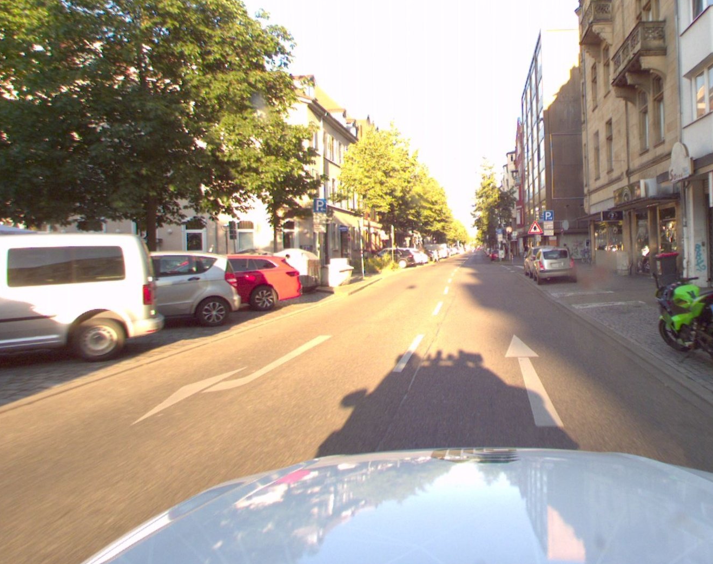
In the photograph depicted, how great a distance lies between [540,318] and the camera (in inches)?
437

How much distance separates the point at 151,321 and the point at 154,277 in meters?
0.75

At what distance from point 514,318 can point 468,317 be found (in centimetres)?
108

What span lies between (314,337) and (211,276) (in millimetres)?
3151

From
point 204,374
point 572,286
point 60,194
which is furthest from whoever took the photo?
point 572,286

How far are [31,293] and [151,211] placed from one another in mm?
9417

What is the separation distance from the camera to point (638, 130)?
19.6 metres

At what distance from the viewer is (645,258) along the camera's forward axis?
19.9 m

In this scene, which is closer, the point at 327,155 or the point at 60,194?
the point at 60,194

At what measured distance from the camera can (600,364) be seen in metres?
6.49

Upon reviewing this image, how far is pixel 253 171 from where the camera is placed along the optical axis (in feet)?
49.9

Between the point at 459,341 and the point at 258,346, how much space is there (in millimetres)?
3324

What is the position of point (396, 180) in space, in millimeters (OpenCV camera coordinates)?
(3436, -7886, 41262)

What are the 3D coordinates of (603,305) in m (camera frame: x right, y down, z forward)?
(6.39, 0.62, 12.56)

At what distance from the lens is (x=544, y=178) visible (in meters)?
50.6

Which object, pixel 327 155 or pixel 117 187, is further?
pixel 327 155

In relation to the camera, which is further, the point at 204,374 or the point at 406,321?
the point at 406,321

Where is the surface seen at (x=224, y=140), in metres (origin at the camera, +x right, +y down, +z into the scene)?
(-3.37, -3.81, 15.06)

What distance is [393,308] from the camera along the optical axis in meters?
14.3

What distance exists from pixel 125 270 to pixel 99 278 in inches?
13.3

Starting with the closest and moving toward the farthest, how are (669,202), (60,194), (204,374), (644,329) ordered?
(204,374) → (644,329) → (60,194) → (669,202)

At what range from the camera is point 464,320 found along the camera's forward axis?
11.4 m

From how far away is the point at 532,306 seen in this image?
1351 centimetres
